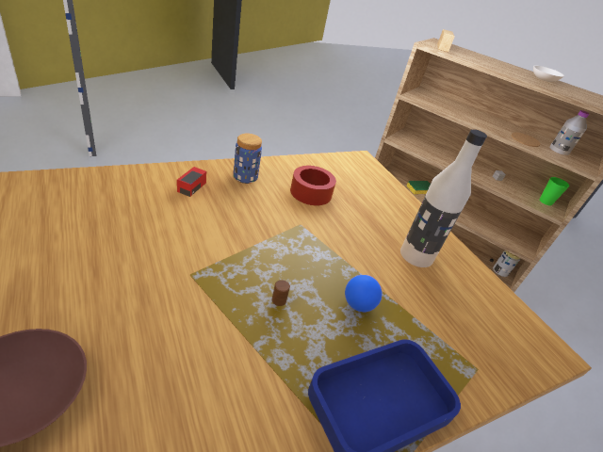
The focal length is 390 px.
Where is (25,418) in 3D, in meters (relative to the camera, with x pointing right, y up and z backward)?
(-0.339, -0.237, -0.486)

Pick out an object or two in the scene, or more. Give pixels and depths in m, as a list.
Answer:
- bottle (442, 205): 0.759 m
- jar (247, 158): 0.929 m
- cylinder (281, 293): 0.676 m
- box (191, 181): 0.884 m

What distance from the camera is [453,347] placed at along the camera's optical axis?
2.306 ft

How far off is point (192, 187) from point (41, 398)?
0.500m

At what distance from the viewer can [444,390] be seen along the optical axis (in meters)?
0.606

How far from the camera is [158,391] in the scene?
0.546 m

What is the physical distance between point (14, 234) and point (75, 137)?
1915mm

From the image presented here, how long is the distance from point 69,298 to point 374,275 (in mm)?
551

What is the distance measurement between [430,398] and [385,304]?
0.187 meters

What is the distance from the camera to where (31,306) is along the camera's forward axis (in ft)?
2.001

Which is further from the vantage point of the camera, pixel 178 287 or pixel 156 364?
pixel 178 287

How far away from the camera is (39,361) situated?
1.777 ft

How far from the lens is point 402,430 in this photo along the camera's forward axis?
1.846 feet

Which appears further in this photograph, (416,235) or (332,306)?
(416,235)

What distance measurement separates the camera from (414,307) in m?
0.760

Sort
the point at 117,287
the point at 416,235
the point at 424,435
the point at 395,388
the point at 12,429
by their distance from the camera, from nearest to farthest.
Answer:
the point at 12,429
the point at 424,435
the point at 395,388
the point at 117,287
the point at 416,235

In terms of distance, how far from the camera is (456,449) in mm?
1327

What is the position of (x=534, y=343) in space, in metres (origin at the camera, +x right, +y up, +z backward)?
(0.441, -0.222, -0.746)
